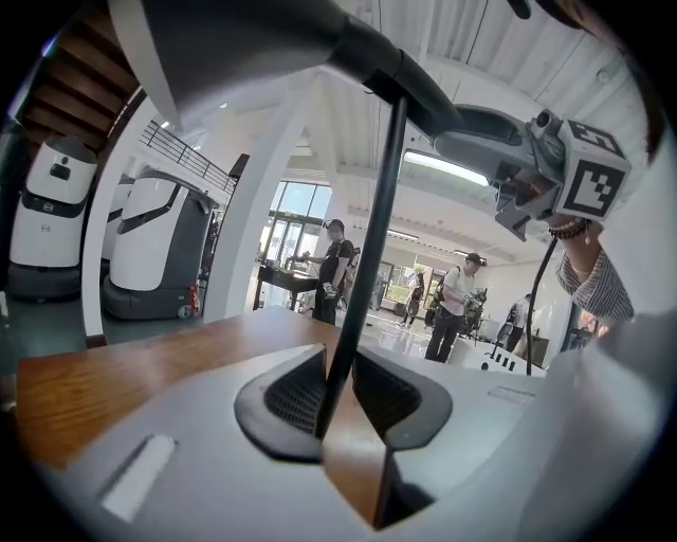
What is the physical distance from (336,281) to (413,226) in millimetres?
3238

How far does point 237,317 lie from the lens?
583 mm

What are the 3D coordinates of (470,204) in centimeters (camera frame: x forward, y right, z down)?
(225.5, 233.7, -113.7)

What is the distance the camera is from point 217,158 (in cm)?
482.1

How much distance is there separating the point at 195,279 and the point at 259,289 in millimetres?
660

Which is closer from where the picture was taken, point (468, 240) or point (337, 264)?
point (337, 264)

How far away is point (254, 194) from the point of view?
1010 mm

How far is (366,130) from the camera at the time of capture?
1729mm

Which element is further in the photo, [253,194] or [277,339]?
[253,194]

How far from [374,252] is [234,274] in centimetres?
119.7

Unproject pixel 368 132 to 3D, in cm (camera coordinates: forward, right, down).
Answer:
(176.1, 40.8, -184.3)

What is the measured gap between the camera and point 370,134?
5.869 feet

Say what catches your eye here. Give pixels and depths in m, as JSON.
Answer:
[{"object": "stem", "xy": [366, 264], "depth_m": 0.084}]

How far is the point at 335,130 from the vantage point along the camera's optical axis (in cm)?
185.8

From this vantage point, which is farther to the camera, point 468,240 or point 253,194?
point 468,240

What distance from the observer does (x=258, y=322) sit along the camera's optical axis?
61.3 cm

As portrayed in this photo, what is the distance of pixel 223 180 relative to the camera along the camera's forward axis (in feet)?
18.032

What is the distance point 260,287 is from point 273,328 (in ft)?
3.834
